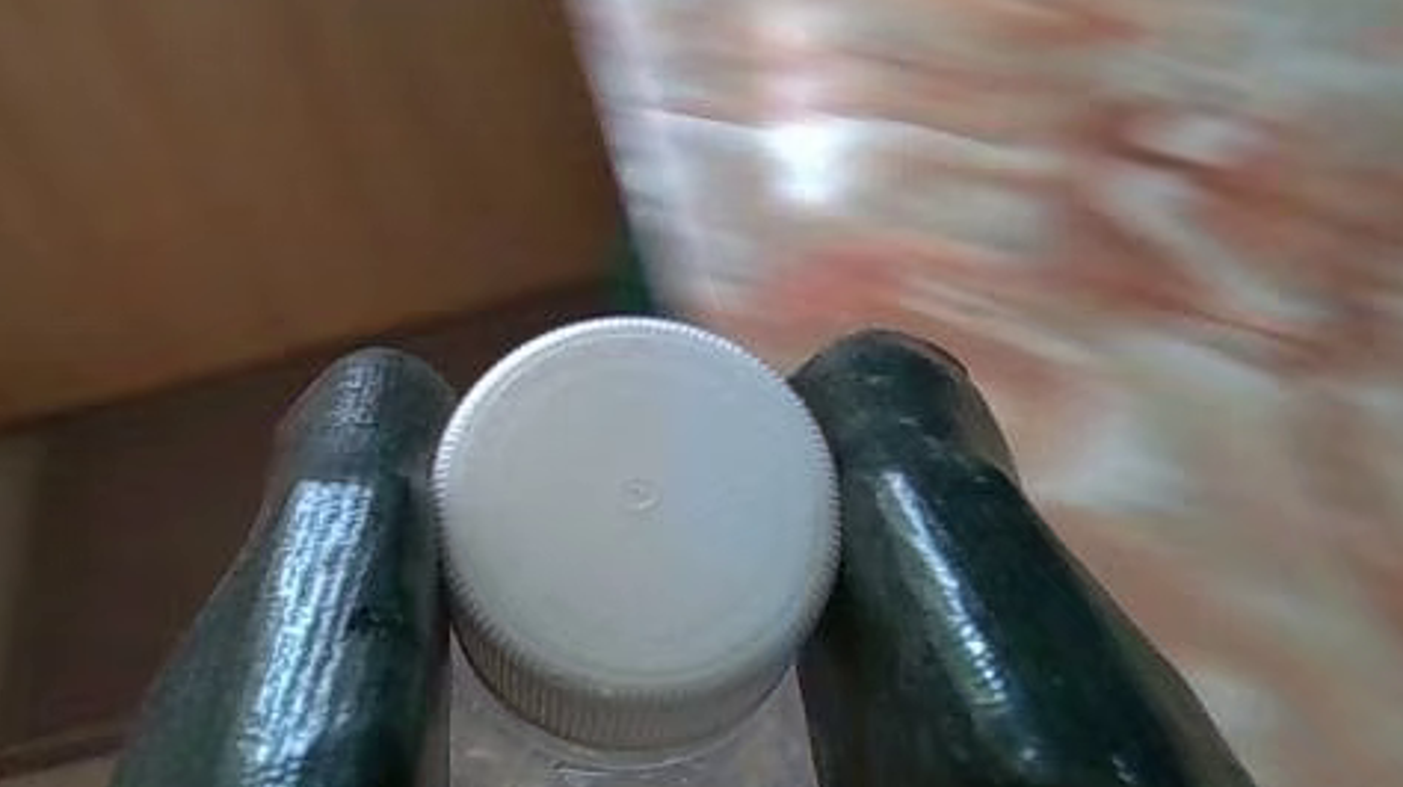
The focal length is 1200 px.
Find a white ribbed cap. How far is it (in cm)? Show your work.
Position in the image: (634, 477)
Edge pixels: (636, 321), (636, 747)
Span in pixels = 747 - 321 = 426 px
Actual span ≈ 3.0 cm
Depth = focal length * actual span / span in pixels = 1200 * 3.0 / 426 = 8.5 cm
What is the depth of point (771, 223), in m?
0.372
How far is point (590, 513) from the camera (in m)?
0.081
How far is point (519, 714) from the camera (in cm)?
8.1
